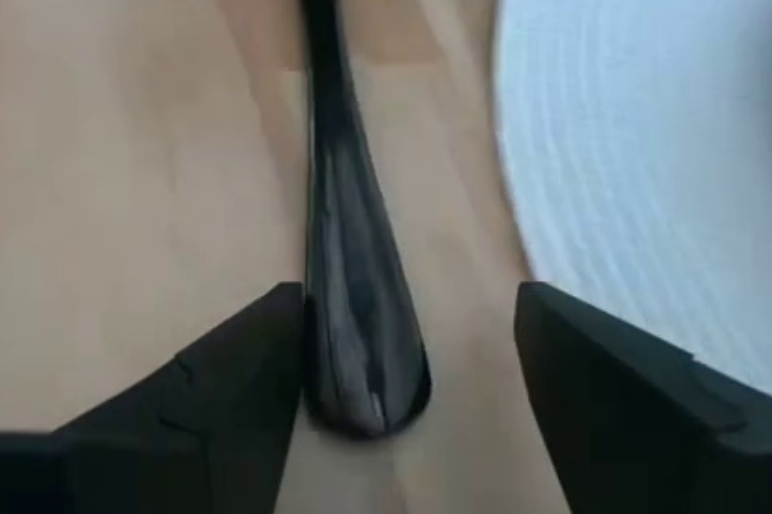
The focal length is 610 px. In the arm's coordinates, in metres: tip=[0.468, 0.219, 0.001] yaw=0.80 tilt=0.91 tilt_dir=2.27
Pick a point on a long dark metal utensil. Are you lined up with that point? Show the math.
Long dark metal utensil: pixel (347, 284)
Going straight down, the gripper lands at: (403, 317)
Offset right in the picture ≈ -0.011 m
Offset up in the picture ≈ 0.006 m
Picture right, in the arm's axes = (cos(yaw), sin(yaw)) = (cos(0.80), sin(0.80)) = (0.697, 0.717)
Picture up, in the arm's axes = (-sin(yaw), cos(yaw)) = (-0.717, 0.697)
Move = offset right · picture right + offset up · picture up = -0.011 · (0.697, 0.717) + 0.006 · (-0.717, 0.697) = (-0.012, -0.004) m
New position = tip + move = (0.468, 0.219) + (-0.012, -0.004) = (0.456, 0.215) m
Length of the move = √((-0.012)² + (-0.004)²) = 0.013 m
Lined up (within 0.02 m)? 0.013 < 0.02, so yes
